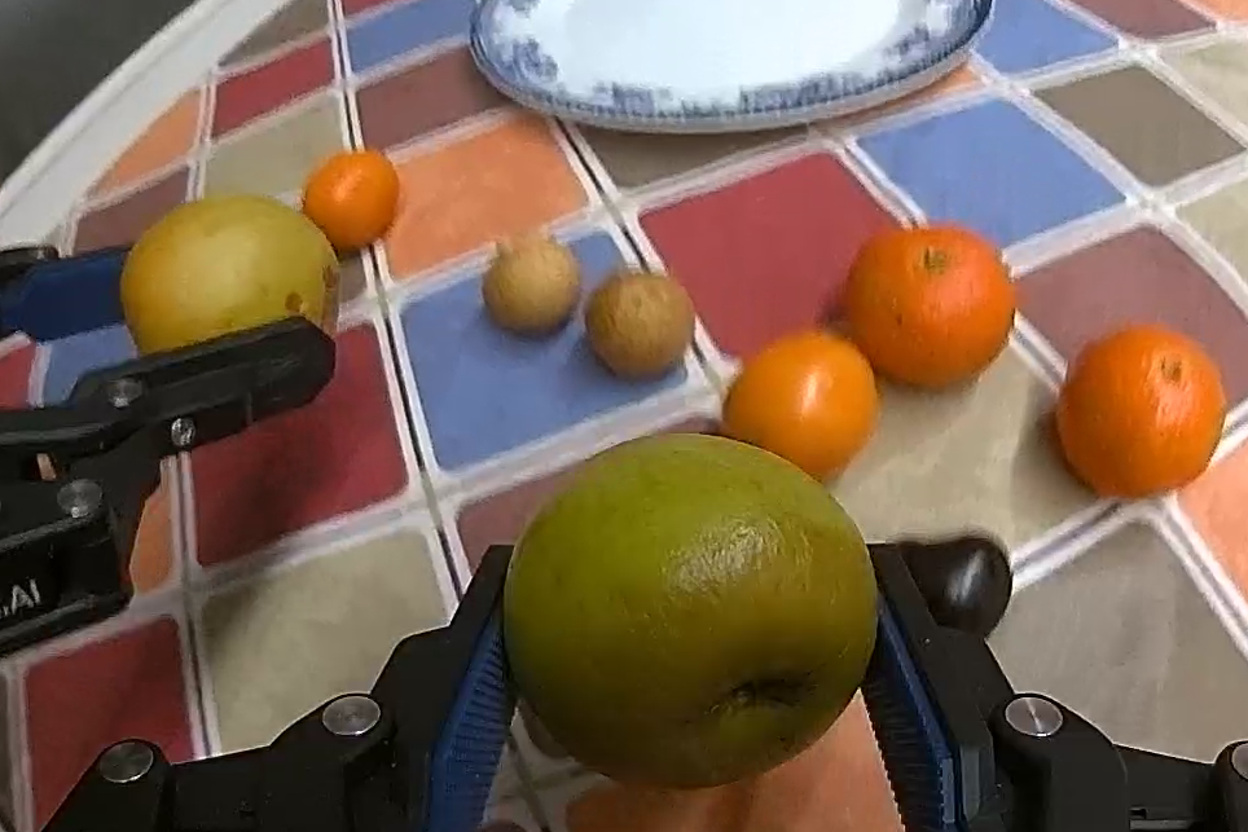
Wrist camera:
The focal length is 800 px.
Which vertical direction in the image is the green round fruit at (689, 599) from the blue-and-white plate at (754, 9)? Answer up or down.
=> down
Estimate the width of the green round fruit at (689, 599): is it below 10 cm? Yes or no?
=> yes
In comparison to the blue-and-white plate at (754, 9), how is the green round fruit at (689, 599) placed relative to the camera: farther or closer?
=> closer
